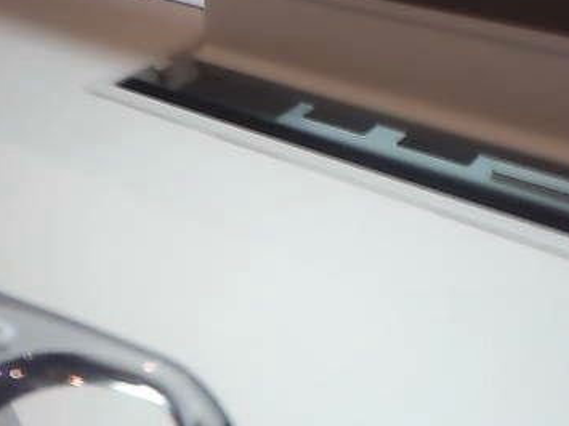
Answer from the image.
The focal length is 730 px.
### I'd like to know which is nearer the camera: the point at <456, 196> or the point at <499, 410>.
point at <499, 410>

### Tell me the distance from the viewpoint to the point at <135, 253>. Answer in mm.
336

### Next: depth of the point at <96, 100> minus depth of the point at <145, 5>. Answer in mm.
-145

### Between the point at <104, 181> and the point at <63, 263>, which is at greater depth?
point at <104, 181>

